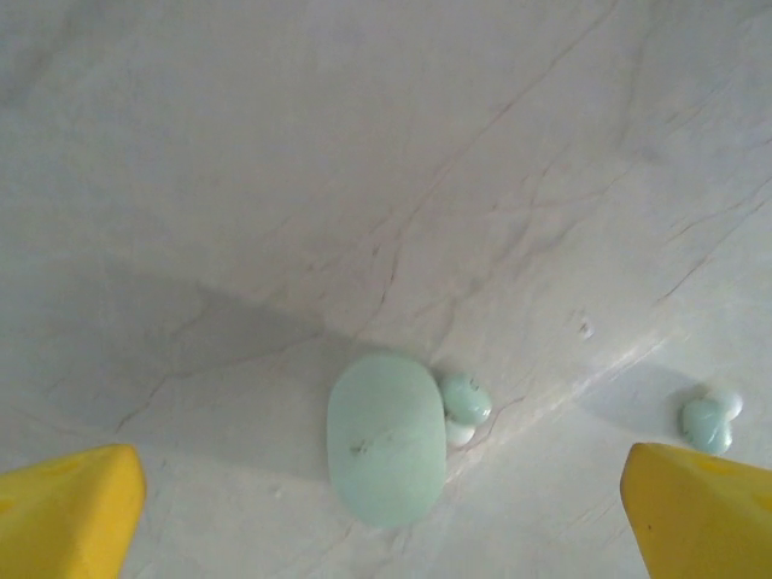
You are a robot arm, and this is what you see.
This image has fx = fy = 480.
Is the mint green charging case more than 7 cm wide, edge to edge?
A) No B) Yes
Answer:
A
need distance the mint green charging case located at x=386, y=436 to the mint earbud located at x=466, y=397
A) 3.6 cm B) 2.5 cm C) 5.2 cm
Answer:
A
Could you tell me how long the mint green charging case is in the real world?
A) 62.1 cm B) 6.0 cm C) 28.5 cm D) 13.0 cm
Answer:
B
